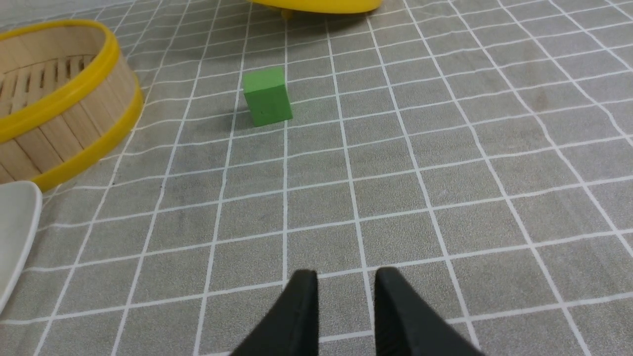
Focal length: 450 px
- Determine whether the point at (360, 36) is positioned at a distance of less than 80 centimetres from the camera. Yes or no?
- Yes
- distance camera the point at (608, 318)
- Roughly 22.8 centimetres
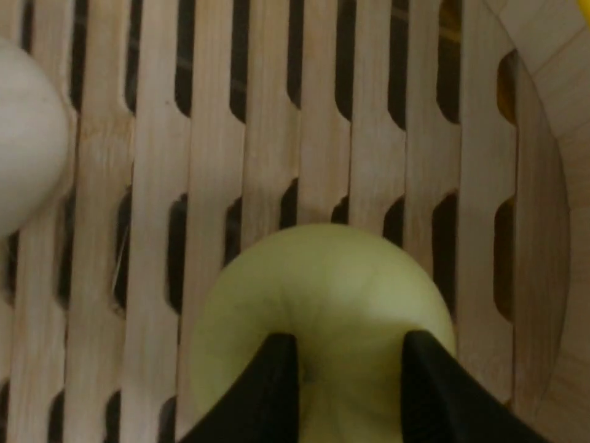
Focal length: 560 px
- Determine whether the point at (11, 372) is positioned at a distance of less than 22 centimetres from the camera. Yes or no?
- Yes
- distance camera the point at (525, 220)
- Roughly 15.0 centimetres
